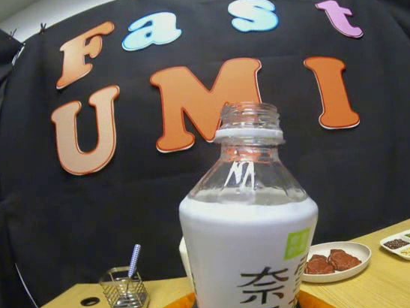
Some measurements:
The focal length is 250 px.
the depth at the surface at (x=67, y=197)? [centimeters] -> 69.6 cm.
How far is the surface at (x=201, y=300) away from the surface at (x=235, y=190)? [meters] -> 0.061 m.
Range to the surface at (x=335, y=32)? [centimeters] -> 78.3 cm.
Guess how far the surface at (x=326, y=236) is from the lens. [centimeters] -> 62.7 cm.
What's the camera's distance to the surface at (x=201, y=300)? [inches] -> 3.6 in.
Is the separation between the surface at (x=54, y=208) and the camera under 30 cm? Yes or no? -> No.
